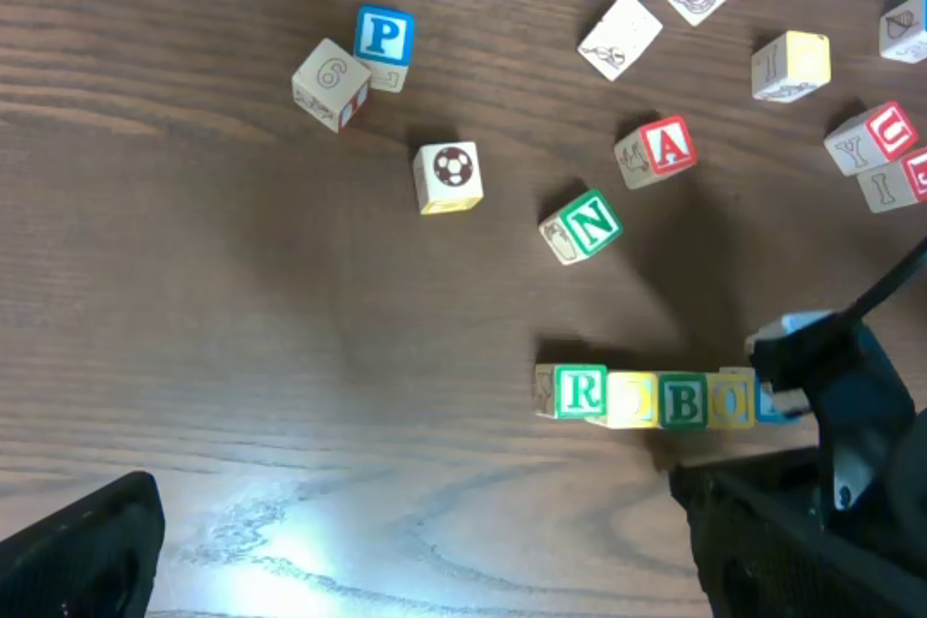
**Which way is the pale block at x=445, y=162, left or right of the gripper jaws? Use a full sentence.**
Compared with the jaws, the pale block at x=445, y=162 is off to the right.

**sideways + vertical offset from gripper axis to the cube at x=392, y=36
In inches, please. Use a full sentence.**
In the end effector's frame, pointing the fingers straight at the cube at x=392, y=36 calls for a shift of 0.6 in left and 2.9 in up.

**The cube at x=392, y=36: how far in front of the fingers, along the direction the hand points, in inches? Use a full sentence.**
Counting only the direction the gripper points, the cube at x=392, y=36 is ahead of the jaw tips by 10.1 in.

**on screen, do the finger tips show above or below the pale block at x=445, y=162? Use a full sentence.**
In the image, the finger tips are below the pale block at x=445, y=162.

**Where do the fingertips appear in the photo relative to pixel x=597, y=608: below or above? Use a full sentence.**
In the photo, the fingertips are above pixel x=597, y=608.

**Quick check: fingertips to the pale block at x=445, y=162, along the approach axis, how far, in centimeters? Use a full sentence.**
The approach-axis offset between the TCP and the pale block at x=445, y=162 is 22.8 cm.

